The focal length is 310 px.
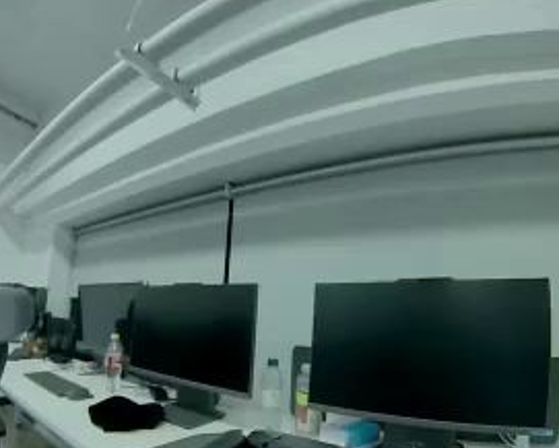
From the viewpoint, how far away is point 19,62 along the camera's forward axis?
2.230m

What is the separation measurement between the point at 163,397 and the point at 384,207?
3.678 feet

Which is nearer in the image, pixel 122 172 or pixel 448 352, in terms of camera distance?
pixel 448 352

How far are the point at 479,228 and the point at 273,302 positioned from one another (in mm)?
876

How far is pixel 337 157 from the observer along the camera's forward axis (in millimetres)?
1338

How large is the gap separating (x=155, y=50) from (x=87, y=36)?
1.775m

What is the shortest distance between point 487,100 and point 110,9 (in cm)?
244.4

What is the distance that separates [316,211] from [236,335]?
0.729 meters

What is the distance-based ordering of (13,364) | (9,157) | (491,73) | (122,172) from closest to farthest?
(491,73) → (13,364) → (122,172) → (9,157)

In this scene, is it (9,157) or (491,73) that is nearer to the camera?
(491,73)

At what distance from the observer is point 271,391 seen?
78.9 cm

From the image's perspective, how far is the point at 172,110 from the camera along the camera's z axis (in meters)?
1.586

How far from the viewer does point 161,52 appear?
104.7 cm

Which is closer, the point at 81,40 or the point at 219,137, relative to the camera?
the point at 219,137

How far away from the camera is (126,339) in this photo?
45.23 inches

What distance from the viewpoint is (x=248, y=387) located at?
2.423 feet

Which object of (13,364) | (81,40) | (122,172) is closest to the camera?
(13,364)

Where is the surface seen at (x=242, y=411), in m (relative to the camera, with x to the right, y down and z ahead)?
(-0.120, 0.641, 0.938)

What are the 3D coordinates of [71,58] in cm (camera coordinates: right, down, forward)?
(-175.9, -151.9, 229.1)

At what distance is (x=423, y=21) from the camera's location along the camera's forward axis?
1038mm

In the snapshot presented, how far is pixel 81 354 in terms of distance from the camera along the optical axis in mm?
1424

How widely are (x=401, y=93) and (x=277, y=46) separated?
1.613 ft

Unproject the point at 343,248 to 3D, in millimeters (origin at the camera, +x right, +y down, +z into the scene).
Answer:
(262, 98, 1267)
